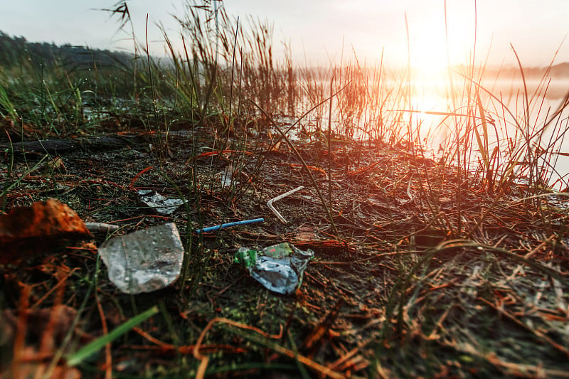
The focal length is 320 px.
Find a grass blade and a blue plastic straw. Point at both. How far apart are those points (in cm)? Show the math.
Grass blade: pixel (109, 338), depth ≈ 26.4 cm
Blue plastic straw: pixel (229, 225), depth ≈ 56.8 cm
Difference in the image plane ≈ 7.7 cm
Depth difference = 56.8 - 26.4 = 30.4 cm
Distance = sqrt(difference in the image plane^2 + depth difference^2) = sqrt(7.7^2 + 30.4^2) = 31.4 cm
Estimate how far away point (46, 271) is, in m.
0.400
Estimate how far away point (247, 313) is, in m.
0.391
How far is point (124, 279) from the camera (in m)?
0.394
